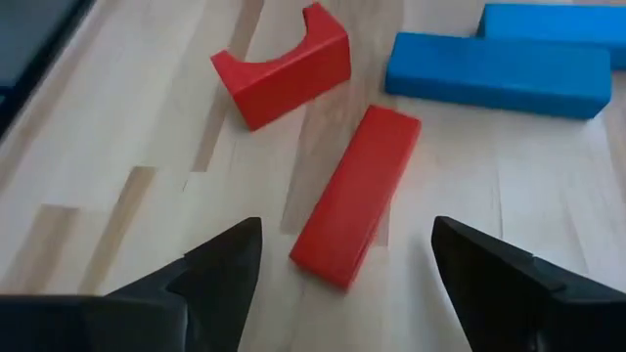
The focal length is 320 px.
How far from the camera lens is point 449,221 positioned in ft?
0.326

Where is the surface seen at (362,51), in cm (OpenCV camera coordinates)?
(2.5, -7.0, 17.6)

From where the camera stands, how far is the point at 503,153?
13.7 cm

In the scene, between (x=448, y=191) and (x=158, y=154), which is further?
(x=158, y=154)

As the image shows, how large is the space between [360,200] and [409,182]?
28 mm

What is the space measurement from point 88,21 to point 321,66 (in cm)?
19.7

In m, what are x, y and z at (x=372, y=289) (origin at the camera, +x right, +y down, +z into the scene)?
(0.021, 0.043, 0.122)

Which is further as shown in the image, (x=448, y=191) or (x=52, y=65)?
(x=52, y=65)

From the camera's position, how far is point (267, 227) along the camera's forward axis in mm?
139

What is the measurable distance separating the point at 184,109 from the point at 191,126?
0.047ft

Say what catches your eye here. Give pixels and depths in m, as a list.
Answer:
- red bar [357,196]: 0.125 m

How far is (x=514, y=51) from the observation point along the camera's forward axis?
14.1cm

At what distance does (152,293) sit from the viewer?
0.059m

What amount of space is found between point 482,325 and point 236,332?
64 millimetres

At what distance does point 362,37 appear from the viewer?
0.592 ft

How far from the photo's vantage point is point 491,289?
0.076 m

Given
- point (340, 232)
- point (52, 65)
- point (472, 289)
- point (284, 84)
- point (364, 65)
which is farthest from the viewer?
point (52, 65)

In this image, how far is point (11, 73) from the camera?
0.705 feet
